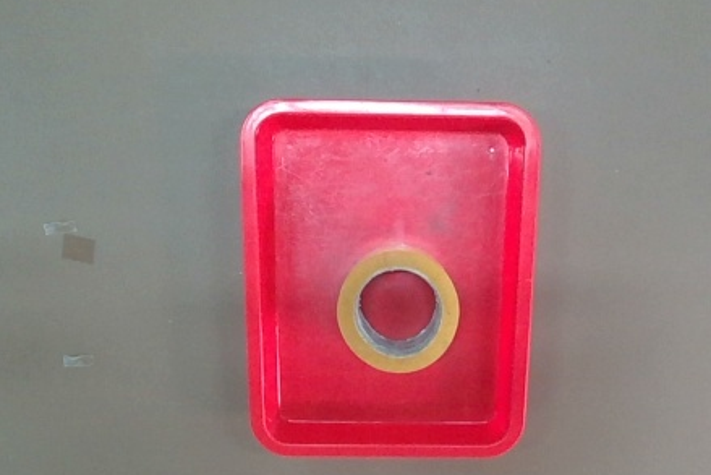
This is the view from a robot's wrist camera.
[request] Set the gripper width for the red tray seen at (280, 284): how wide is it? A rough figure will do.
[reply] 266 millimeters
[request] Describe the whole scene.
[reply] A red rectangular tray with rounded corners sits on a plain grey surface, with a yellowish roll of tape lying inside it. A few small scraps, some clear and one brown, are on the surface to the left of the tray.
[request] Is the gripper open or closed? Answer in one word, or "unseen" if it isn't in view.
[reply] Unseen
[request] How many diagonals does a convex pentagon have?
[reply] A convex pentagon has five diagonals.
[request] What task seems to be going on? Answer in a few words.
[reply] Possibly placing or picking up tape
